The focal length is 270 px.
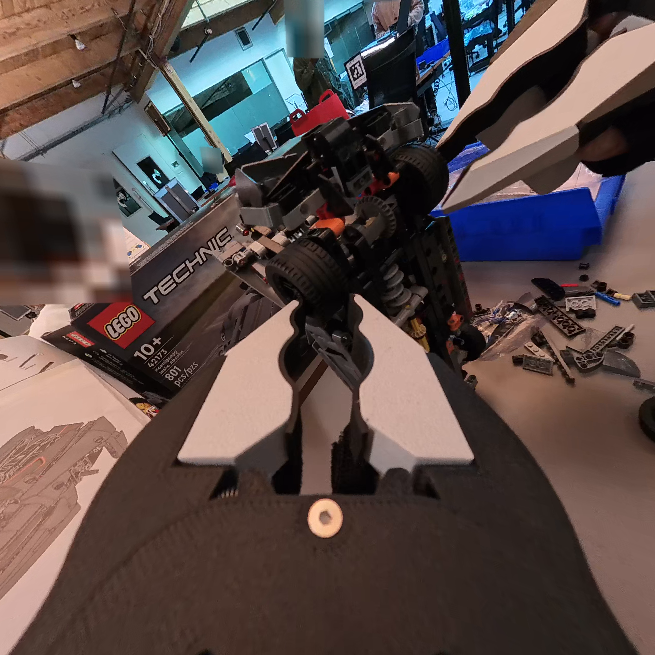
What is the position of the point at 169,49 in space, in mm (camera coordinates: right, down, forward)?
(-2766, -4844, 4797)

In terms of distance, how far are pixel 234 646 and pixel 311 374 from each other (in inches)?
15.87

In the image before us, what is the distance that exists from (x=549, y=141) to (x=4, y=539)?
0.369m

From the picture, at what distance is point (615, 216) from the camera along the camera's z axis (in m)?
0.365

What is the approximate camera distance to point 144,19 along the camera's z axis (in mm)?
4366

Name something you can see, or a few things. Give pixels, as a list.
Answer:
- pale grey tabletop (531, 443)

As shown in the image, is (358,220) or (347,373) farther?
(347,373)

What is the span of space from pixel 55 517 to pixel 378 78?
2.324 metres

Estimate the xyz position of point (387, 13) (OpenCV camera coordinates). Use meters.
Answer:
(0.584, -3.078, 2.697)

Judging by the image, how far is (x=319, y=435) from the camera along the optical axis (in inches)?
13.94

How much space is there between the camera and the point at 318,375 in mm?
430

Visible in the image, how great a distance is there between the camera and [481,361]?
317mm

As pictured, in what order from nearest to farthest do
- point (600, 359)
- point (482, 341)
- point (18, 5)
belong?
point (482, 341), point (600, 359), point (18, 5)

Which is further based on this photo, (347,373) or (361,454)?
(347,373)

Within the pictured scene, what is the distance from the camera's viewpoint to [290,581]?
4.2 centimetres

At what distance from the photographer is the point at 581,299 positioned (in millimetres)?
303

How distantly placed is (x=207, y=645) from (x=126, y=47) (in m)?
7.502

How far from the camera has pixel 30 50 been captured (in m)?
3.942
